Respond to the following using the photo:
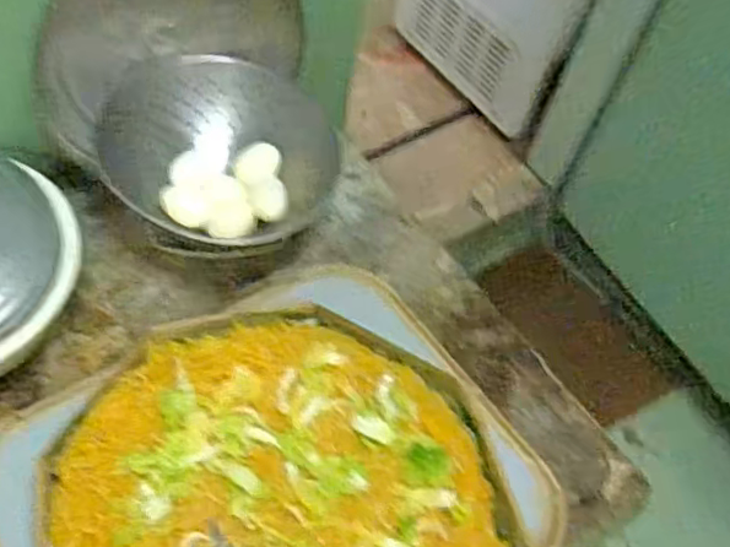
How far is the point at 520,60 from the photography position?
5.588 ft

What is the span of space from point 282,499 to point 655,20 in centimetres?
124.5

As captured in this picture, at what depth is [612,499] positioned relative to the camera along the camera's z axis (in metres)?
0.62

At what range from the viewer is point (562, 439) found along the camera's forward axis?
64.8 centimetres

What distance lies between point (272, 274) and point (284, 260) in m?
0.02

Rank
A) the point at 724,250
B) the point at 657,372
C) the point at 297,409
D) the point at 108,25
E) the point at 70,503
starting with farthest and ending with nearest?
the point at 657,372 → the point at 724,250 → the point at 108,25 → the point at 297,409 → the point at 70,503

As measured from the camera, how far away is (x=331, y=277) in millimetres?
718

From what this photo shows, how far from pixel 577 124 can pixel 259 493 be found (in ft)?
4.23

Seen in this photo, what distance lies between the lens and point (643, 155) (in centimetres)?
152.2

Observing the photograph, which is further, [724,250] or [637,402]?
[637,402]

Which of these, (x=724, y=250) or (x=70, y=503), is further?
(x=724, y=250)

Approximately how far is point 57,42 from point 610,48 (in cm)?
116.0

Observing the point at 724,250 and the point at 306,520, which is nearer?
the point at 306,520

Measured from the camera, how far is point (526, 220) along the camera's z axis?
5.601ft

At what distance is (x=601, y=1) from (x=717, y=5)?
23.5 centimetres

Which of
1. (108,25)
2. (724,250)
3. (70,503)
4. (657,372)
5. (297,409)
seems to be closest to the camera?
(70,503)

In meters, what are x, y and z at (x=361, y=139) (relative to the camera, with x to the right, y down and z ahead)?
(-0.023, -0.311, 1.779)

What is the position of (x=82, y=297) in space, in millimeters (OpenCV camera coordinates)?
(-281, 23, 666)

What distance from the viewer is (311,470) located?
537 mm

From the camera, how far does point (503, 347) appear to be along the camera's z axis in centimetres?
70.7

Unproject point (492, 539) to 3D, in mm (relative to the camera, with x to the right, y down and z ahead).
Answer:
(95, 203, 533)

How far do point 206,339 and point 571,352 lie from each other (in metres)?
1.23

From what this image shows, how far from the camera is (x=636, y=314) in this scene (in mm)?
1593
